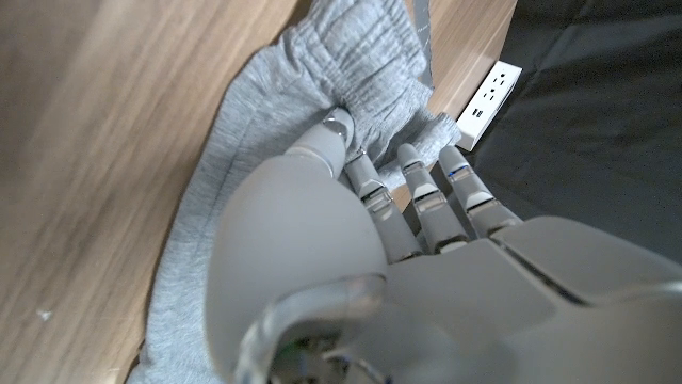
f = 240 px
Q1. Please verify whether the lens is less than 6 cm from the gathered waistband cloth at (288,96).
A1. No.

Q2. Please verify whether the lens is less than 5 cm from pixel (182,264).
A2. No.

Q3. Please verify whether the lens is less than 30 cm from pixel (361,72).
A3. Yes.

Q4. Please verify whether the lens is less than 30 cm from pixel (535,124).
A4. No.

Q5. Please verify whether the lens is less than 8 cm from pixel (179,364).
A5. No.

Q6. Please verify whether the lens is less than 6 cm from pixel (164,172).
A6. No.

